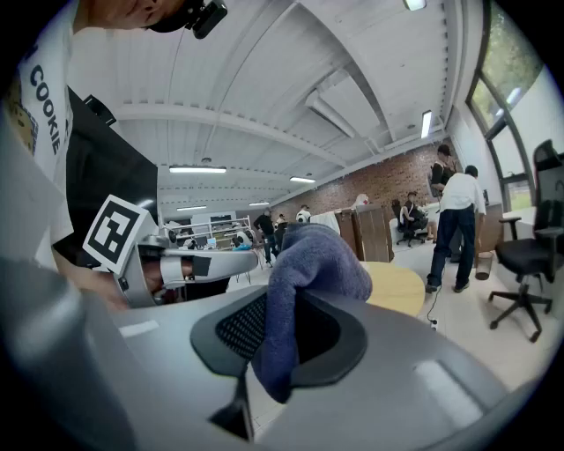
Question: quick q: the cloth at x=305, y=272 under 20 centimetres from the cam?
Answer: Yes

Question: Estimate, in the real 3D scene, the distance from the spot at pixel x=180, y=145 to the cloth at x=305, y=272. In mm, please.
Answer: 3043 millimetres

